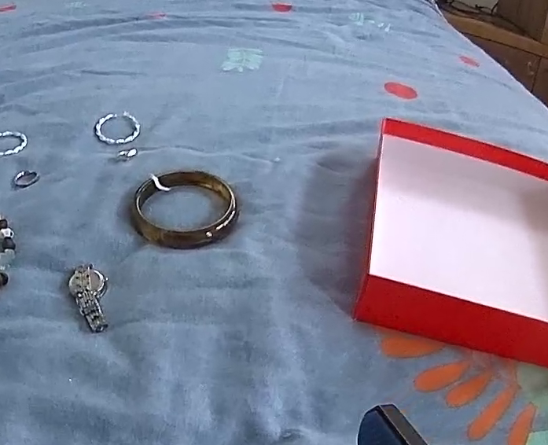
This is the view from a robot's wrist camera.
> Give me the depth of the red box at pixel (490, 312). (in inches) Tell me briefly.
Close to 10 in.
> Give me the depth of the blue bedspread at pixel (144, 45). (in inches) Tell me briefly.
Close to 24 in.
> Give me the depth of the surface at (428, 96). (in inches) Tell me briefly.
Close to 23 in.
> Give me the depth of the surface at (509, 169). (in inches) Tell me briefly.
Close to 16 in.
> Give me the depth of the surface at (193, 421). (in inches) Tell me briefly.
Close to 9 in.
